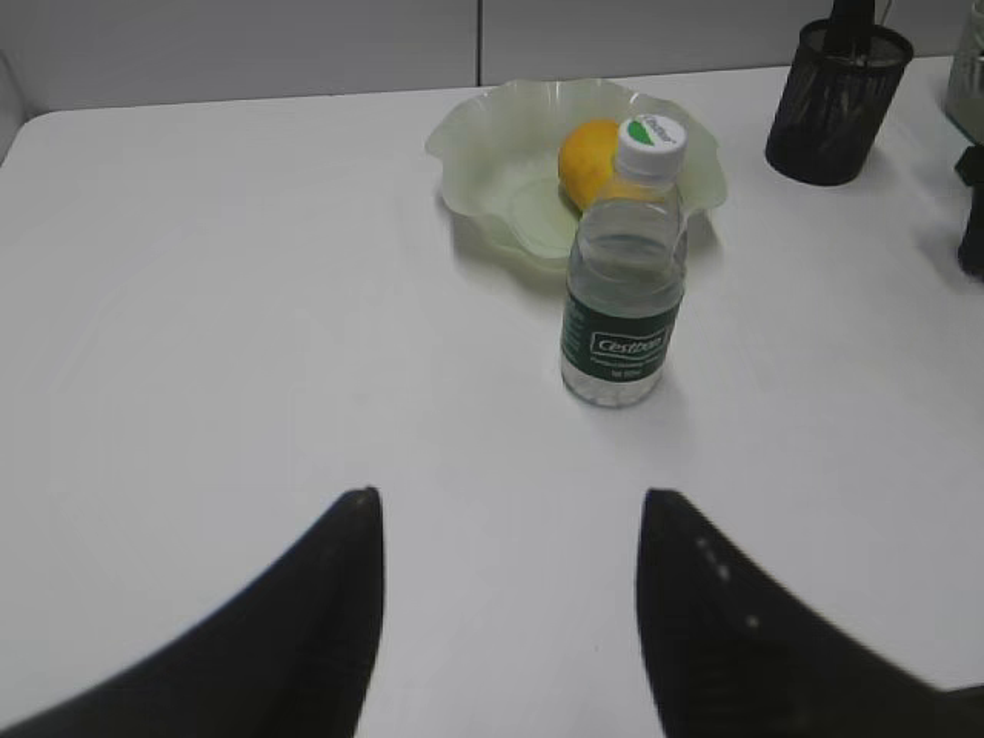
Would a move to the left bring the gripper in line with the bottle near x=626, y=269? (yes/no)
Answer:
no
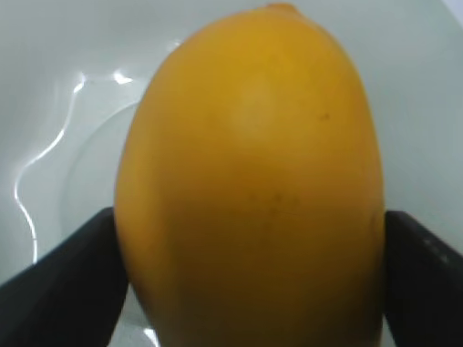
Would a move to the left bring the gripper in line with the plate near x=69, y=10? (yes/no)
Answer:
yes
